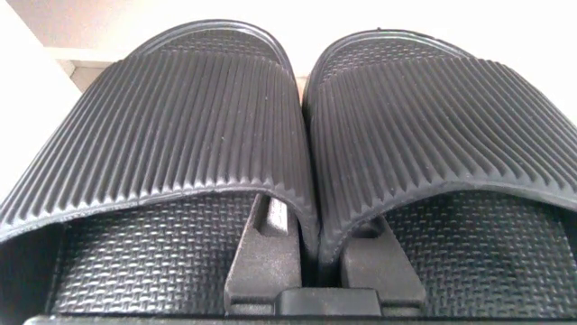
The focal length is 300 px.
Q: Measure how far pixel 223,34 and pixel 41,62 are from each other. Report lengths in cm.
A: about 9.8 cm
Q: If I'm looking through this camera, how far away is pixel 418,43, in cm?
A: about 15.5 cm
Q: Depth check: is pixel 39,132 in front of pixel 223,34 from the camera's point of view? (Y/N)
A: N
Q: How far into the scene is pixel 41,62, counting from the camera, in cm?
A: about 15.7 cm
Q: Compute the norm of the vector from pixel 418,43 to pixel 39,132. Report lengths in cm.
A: about 25.3 cm
